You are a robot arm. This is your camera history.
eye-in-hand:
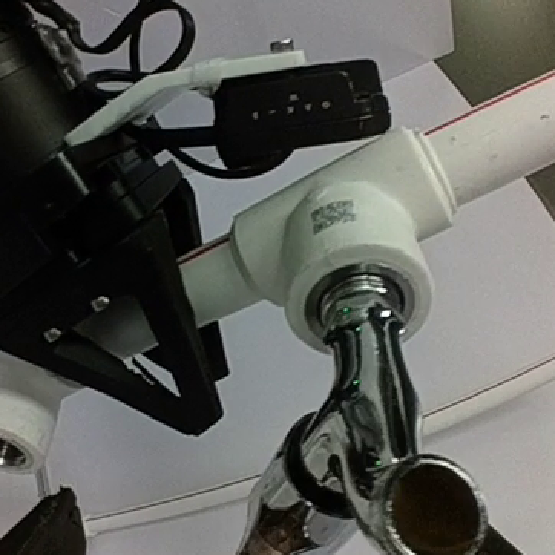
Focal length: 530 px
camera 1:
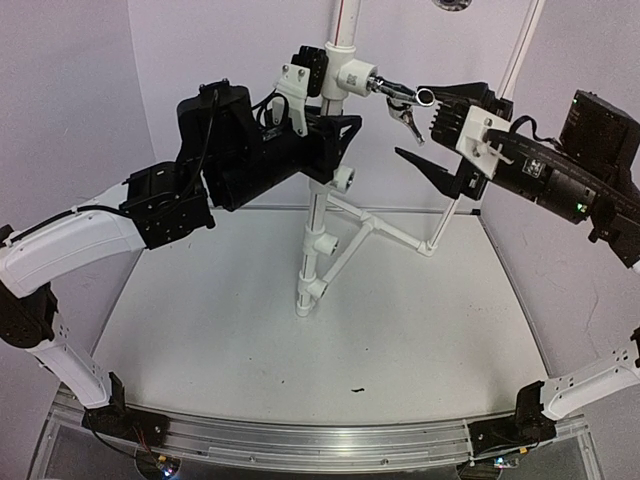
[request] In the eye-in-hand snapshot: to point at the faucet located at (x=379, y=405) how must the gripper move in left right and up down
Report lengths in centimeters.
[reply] right by 2.3 cm, up by 2.0 cm
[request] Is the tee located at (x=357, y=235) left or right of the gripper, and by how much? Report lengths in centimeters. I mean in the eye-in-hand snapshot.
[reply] right by 2.4 cm
